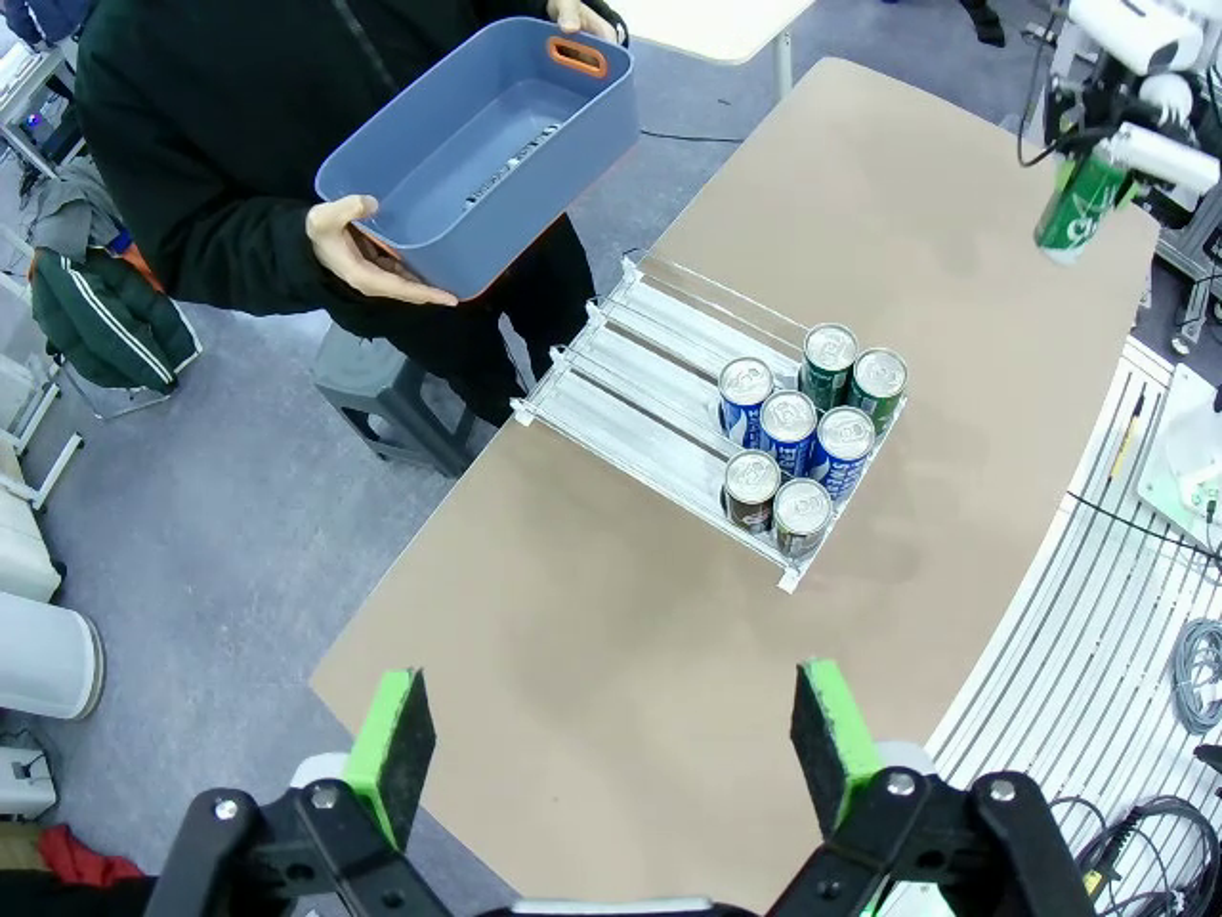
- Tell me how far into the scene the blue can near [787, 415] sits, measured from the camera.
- Along the camera's viewing axis, the blue can near [787, 415] is 60.7 centimeters out.
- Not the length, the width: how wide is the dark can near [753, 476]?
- For the dark can near [753, 476], the width is 4.7 centimeters.
